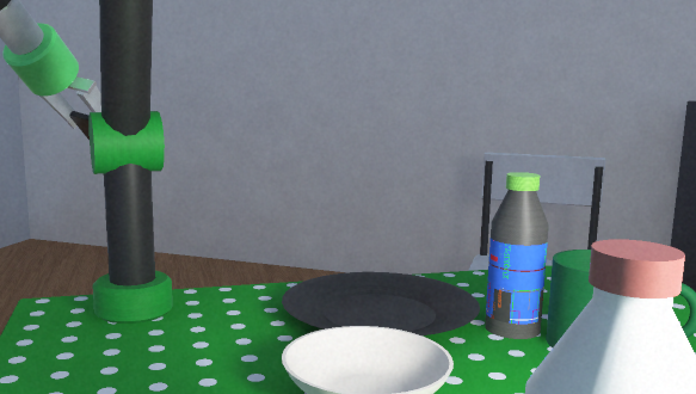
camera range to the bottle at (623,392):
0.236 metres
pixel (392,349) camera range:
0.591 metres
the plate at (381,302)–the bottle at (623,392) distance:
0.516 metres
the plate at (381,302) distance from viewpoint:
0.747 metres
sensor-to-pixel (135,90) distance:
0.634 metres
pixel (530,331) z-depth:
0.668 metres
